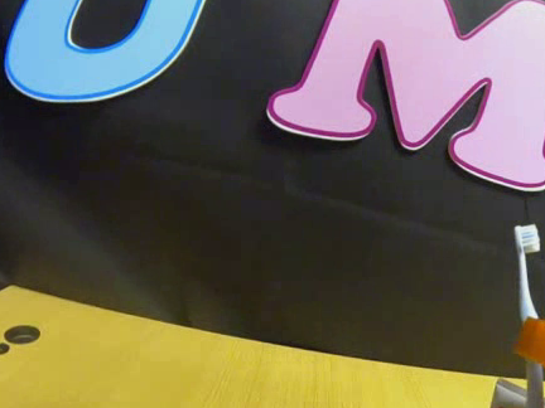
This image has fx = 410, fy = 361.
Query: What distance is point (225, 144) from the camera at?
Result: 47.3 centimeters
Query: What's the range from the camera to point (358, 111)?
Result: 44.0 centimeters
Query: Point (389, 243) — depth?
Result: 47.9 centimeters
